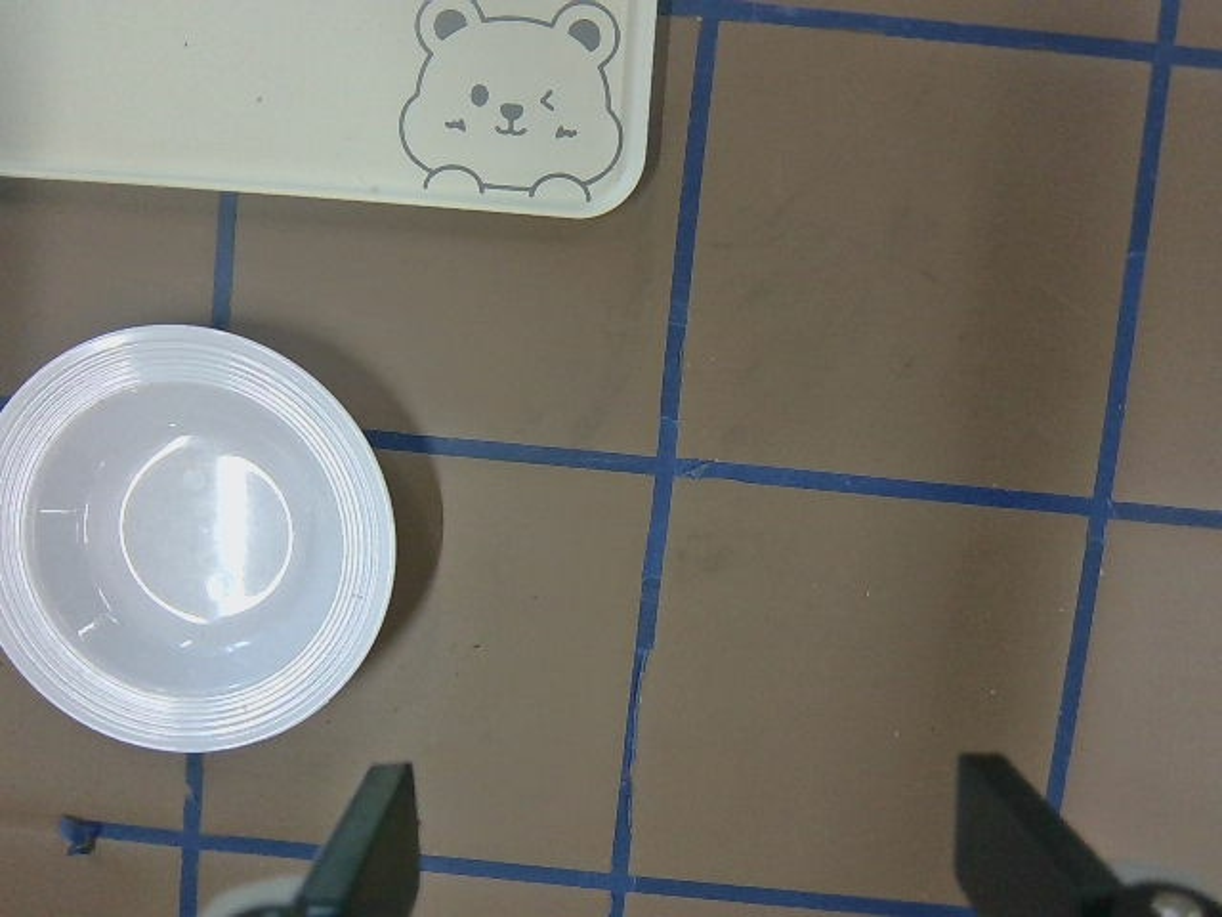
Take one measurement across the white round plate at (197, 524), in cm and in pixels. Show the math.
Real span ≈ 22.1 cm
Opposite edges: (197, 327), (197, 749)
Apparent span = 749 − 327 = 422 px
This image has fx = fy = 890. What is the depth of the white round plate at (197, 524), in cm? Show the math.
Depth = focal length × real span ÷ apparent span = 890 × 22.1 ÷ 422 = 46.6 cm
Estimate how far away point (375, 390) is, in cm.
48.1
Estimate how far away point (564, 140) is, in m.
0.465
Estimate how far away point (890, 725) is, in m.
0.495
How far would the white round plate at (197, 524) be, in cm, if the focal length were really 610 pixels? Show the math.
Depth = focal length × real span ÷ apparent span = 610 × 22.1 ÷ 422 = 31.9 cm
